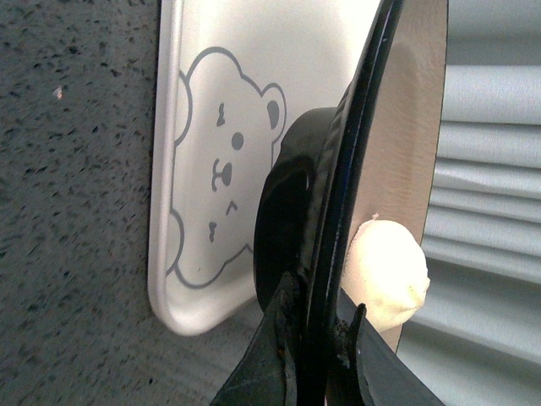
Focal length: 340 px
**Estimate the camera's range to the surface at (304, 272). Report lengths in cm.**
8.3 centimetres.

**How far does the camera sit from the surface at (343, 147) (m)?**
0.067 metres.

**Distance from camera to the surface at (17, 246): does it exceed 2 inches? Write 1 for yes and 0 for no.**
1

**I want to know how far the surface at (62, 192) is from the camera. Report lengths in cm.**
9.9 centimetres.

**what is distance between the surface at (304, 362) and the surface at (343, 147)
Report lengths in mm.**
45 millimetres.

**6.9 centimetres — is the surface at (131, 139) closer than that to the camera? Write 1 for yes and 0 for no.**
0

